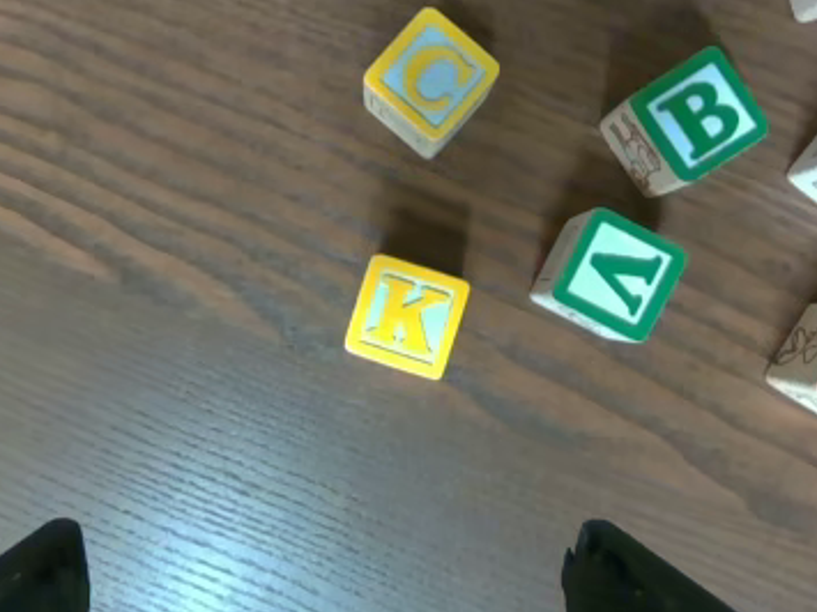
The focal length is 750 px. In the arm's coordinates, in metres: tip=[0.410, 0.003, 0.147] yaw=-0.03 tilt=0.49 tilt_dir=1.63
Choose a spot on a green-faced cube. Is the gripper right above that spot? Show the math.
Green-faced cube: at (686, 125)
Spot straight below the gripper: (340, 415)
Offset right in the picture ~ 0.099 m
Offset up in the picture ~ 0.088 m
Picture right, in the arm's axes = (cos(yaw), sin(yaw)) = (cos(-0.03), sin(-0.03)) = (1.000, -0.030)
Picture up, in the arm's axes = (-sin(yaw), cos(yaw)) = (0.030, 1.000)
Move = offset right * picture right + offset up * picture up = 0.099 * (1.000, -0.030) + 0.088 * (0.030, 1.000) = (0.102, 0.085) m
Target = tip + move = (0.410, 0.003) + (0.102, 0.085) = (0.512, 0.088) m
Distance to move = sqrt(0.102**2 + 0.085**2) = 0.133 m
Lined up (within 0.02 m)? 0.133 >= 0.02, so no
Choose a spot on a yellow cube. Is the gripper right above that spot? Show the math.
Yellow cube: at (431, 79)
Spot straight below the gripper: (340, 415)
Offset right in the picture ~ 0.027 m
Offset up in the picture ~ 0.102 m
Picture right, in the arm's axes = (cos(yaw), sin(yaw)) = (cos(-0.03), sin(-0.03)) = (1.000, -0.030)
Picture up, in the arm's axes = (-sin(yaw), cos(yaw)) = (0.030, 1.000)
Move = offset right * picture right + offset up * picture up = 0.027 * (1.000, -0.030) + 0.102 * (0.030, 1.000) = (0.030, 0.101) m
Target = tip + move = (0.410, 0.003) + (0.030, 0.101) = (0.440, 0.104) m
Distance to move = sqrt(0.030**2 + 0.101**2) = 0.105 m
Lined up (within 0.02 m)? 0.105 >= 0.02, so no
